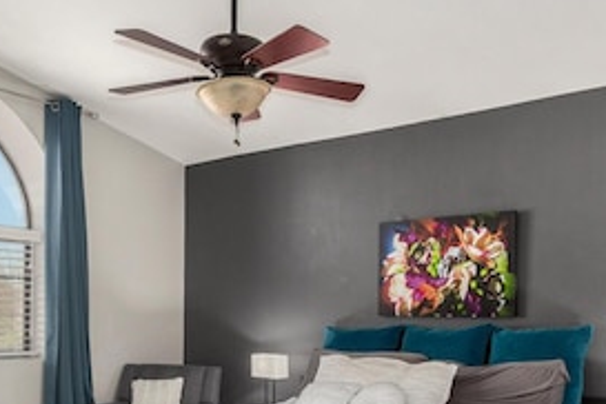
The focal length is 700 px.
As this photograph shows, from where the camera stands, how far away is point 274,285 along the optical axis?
528 centimetres

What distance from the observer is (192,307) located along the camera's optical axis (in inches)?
229

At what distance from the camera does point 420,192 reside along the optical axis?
4.65 meters

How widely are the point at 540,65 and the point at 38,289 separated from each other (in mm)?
3551

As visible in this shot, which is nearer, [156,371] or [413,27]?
[413,27]

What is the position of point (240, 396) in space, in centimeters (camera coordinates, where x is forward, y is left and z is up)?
(531, 49, -152)

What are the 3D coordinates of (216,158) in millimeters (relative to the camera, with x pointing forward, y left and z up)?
(5842, 707, 325)

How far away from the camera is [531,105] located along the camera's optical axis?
14.0 ft

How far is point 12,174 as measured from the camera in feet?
16.7

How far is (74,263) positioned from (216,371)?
125 centimetres

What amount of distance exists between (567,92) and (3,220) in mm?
3764

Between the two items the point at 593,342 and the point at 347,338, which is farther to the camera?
the point at 347,338

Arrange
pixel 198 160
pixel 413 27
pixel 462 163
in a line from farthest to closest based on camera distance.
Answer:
pixel 198 160 → pixel 462 163 → pixel 413 27

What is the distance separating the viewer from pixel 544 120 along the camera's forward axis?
4.19 metres

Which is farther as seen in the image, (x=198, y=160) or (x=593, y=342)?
(x=198, y=160)

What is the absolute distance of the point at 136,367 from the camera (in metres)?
5.18

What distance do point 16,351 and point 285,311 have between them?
1.91 metres

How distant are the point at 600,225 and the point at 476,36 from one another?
1234 mm

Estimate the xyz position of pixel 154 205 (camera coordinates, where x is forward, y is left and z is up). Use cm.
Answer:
(574, 120, -5)

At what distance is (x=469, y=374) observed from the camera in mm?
3609

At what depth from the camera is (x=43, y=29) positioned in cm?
423

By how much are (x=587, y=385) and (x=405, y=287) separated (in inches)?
50.0

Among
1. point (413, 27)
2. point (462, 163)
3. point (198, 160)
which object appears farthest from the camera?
point (198, 160)
